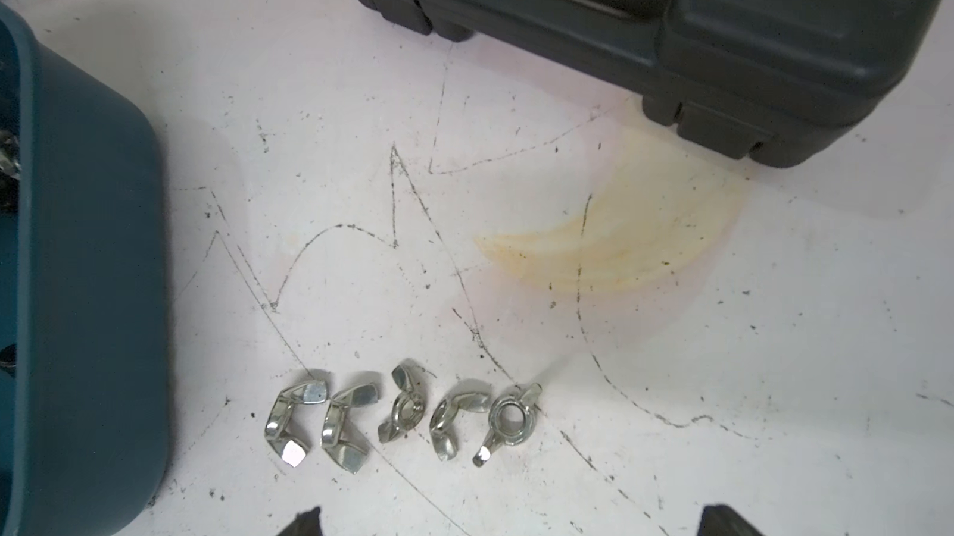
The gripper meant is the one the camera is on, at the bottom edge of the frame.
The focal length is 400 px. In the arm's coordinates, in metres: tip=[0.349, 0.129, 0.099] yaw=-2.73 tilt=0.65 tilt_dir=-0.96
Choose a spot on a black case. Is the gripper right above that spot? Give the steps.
Black case: at (748, 27)
Where the gripper would land: (540, 459)
Gap right in the image ≈ 0.070 m
Gap up in the image ≈ 0.130 m
Image right, in the arm's axes = (cos(yaw), sin(yaw)) = (cos(-2.73), sin(-2.73)) = (-0.916, -0.400)
Image up, in the arm's axes = (-sin(yaw), cos(yaw)) = (0.400, -0.916)
Move = gap right * image right + gap up * image up = 0.070 * (-0.916, -0.400) + 0.130 * (0.400, -0.916) = (-0.012, -0.147) m
Goal = tip + move = (0.349, 0.129) + (-0.012, -0.147) = (0.337, -0.018) m
Length of the move = sqrt((-0.012)^2 + (-0.147)^2) = 0.147 m
Lined up (within 0.02 m)? 0.147 >= 0.02, so no
